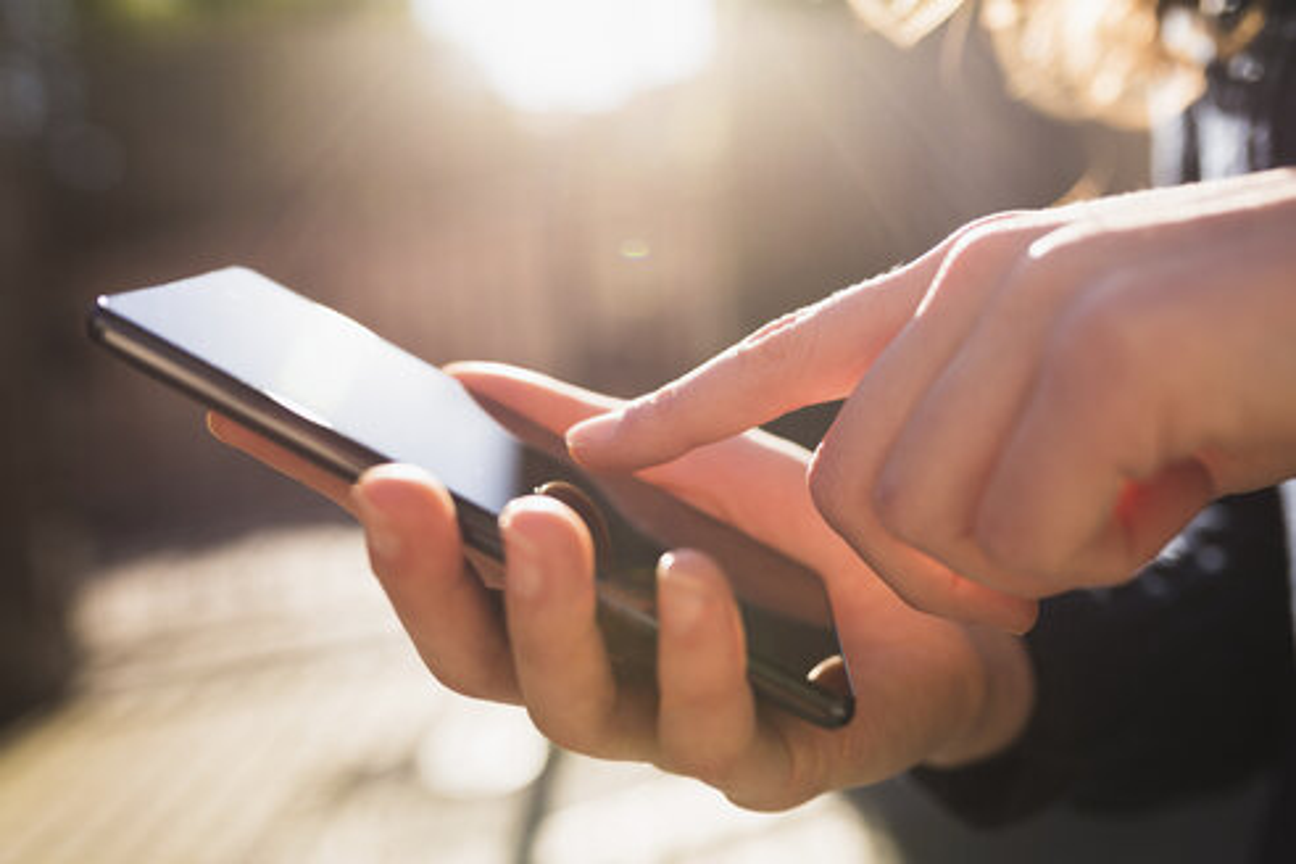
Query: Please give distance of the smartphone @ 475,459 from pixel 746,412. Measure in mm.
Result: 56 mm
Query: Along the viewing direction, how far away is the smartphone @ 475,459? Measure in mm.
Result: 222 mm
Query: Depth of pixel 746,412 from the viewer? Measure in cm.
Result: 19.1 cm
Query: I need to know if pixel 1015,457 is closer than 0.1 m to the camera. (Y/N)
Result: N
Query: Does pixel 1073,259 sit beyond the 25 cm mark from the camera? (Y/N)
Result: N
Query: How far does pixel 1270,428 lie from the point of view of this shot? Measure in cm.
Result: 14.6 cm
